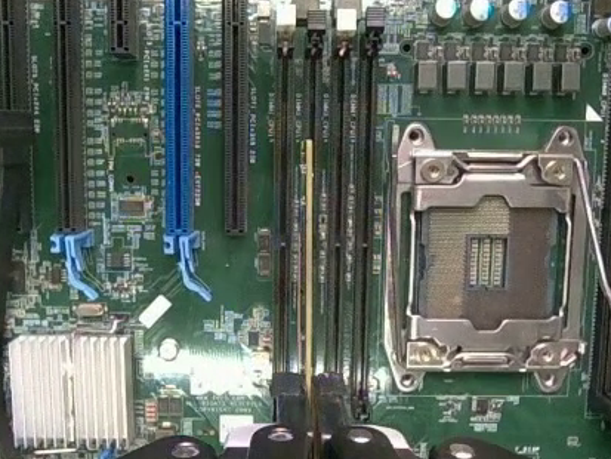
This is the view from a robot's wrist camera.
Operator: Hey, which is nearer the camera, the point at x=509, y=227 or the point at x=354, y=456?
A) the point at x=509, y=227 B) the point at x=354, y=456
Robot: B)
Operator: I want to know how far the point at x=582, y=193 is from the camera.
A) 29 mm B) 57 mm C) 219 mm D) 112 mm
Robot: C)
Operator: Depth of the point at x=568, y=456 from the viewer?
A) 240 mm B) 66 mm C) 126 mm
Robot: A)
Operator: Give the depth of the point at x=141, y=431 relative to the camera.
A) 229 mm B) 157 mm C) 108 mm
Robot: A)
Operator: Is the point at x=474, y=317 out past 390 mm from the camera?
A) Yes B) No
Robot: B)
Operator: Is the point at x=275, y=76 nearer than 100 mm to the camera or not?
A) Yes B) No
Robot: B)
